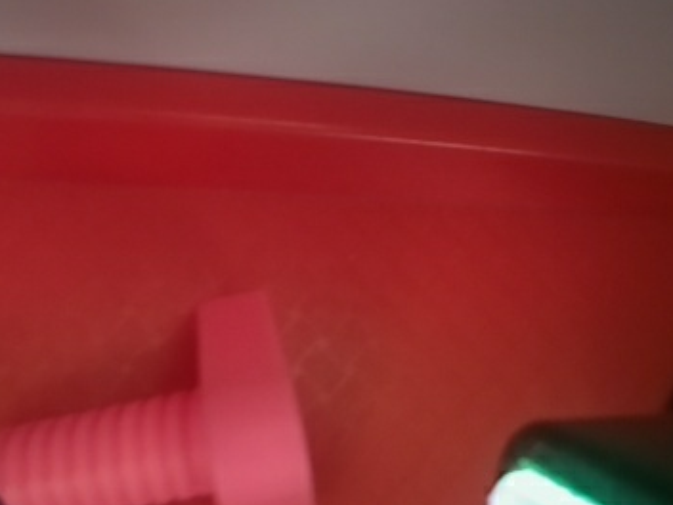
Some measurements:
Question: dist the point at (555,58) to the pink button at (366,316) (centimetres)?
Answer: Not visible.

Question: Find the depth of the point at (190,263). (Unit: centimetres)
Answer: 12.6

Question: Please give distance of the point at (505,71) from the point at (557,182). (Unit: centimetres)
Answer: 3.2

Question: Give the pixel coordinates of the bolt.
Answer: (188,456)

